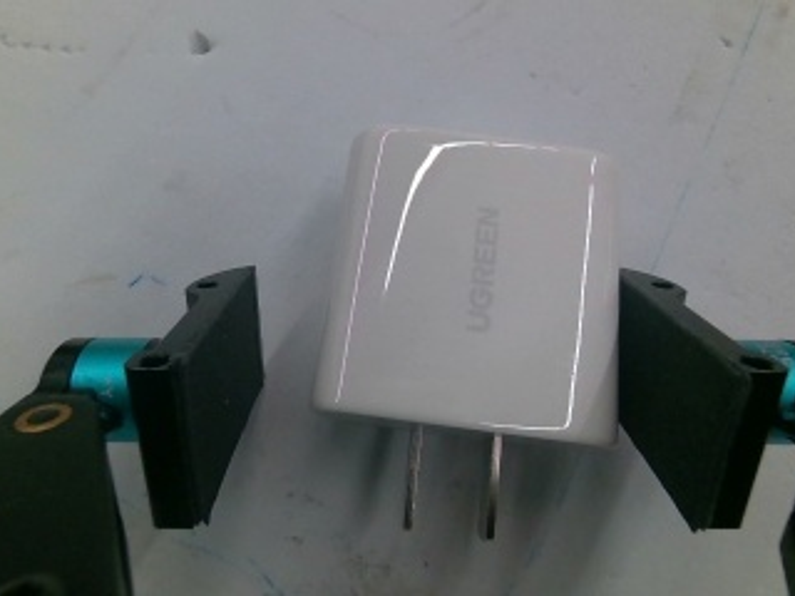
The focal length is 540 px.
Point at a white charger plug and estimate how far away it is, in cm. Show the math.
Position in the image: (470, 346)
Endpoints: (329, 316), (615, 352)
Apparent span = √((615 - 329)² + (352 - 316)²) = 288 px
True span ≈ 4.3 cm
Distance = focal length × true span / apparent span = 540 × 4.3 / 288 = 8.1 cm
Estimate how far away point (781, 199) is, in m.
0.12
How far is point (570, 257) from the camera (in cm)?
8.5
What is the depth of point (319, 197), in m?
0.12
